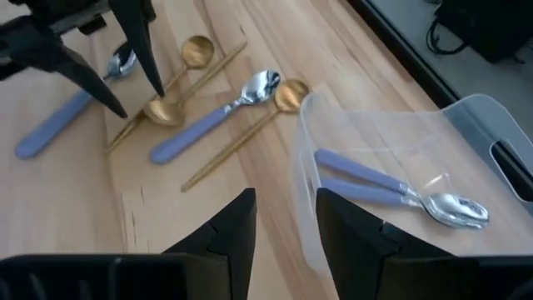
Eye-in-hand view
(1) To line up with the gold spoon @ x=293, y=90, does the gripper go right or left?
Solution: right
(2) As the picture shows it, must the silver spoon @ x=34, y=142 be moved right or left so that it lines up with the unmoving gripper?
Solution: right
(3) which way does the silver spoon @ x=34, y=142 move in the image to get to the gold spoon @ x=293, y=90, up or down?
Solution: up
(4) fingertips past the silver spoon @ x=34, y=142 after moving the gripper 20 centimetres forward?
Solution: yep
